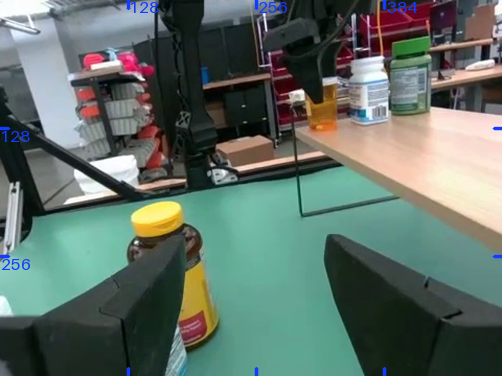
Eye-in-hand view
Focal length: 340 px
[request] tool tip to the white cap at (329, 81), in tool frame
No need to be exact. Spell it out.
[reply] Right five inches, up one inch, forward fourteen inches
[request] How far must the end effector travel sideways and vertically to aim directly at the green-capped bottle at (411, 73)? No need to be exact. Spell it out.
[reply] Right nine inches, up two inches
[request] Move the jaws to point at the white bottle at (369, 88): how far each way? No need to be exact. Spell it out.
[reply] Right seven inches, up one inch
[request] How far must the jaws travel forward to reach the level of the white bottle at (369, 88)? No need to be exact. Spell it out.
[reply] Thirteen inches
